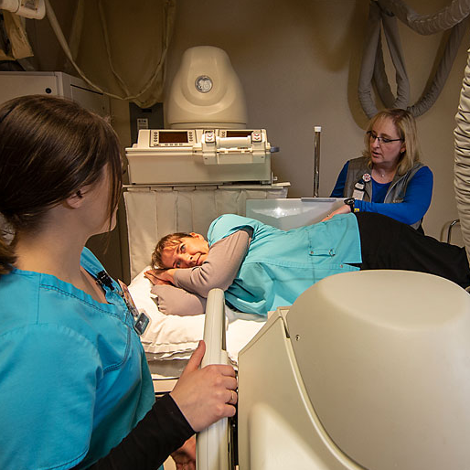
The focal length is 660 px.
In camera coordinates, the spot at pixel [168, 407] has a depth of 111.8 cm.
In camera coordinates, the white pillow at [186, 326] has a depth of 250.9 cm.
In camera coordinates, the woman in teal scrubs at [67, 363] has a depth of 105.1 cm.
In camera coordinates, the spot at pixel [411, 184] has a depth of 327.7 cm.
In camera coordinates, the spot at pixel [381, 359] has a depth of 92.4 cm.
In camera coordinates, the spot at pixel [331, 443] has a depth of 98.0 cm.
